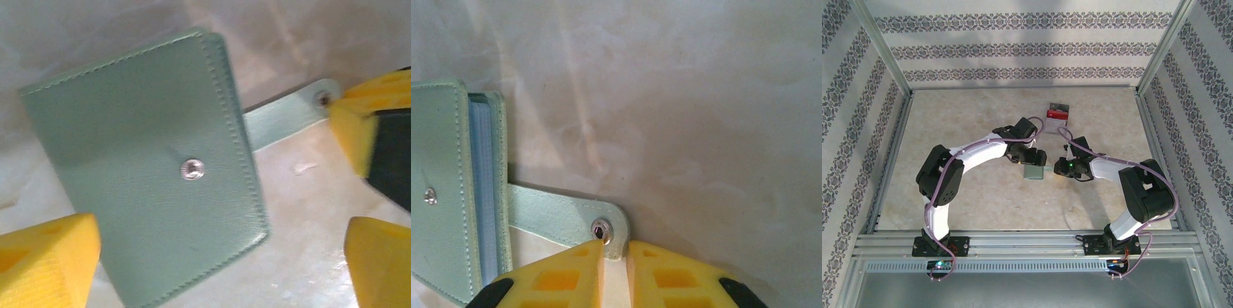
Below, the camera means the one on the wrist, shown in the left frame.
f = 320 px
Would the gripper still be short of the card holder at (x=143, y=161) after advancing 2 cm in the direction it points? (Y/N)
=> Y
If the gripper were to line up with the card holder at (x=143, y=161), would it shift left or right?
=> left
